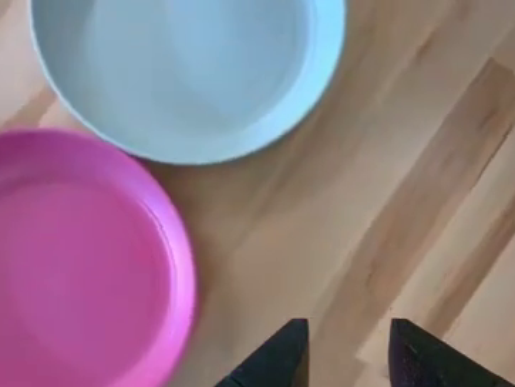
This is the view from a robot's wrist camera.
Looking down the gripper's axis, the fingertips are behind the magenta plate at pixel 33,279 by 7.2 in.
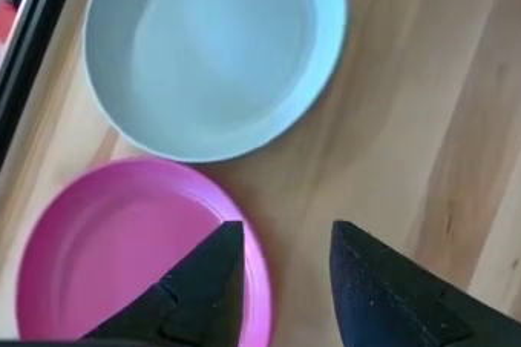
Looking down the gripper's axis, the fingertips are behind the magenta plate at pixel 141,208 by 9.3 in.
